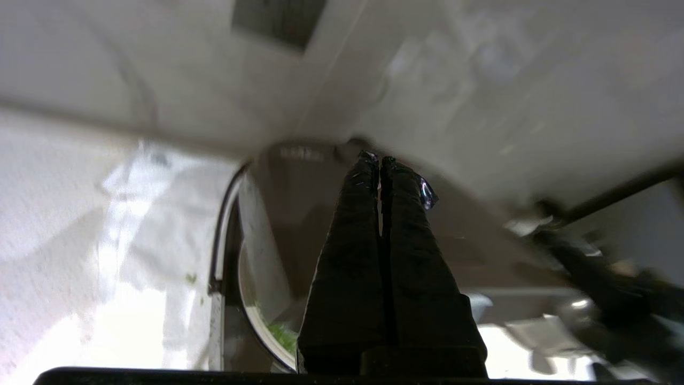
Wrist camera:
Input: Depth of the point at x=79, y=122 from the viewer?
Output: Roughly 0.500 metres.
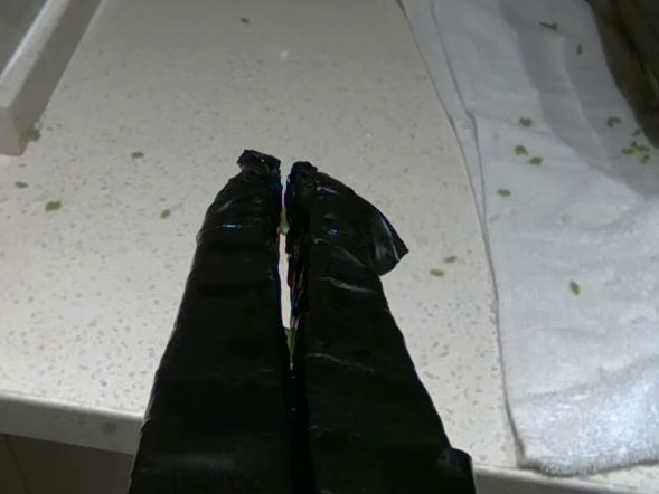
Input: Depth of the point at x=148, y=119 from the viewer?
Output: Roughly 0.503 metres.
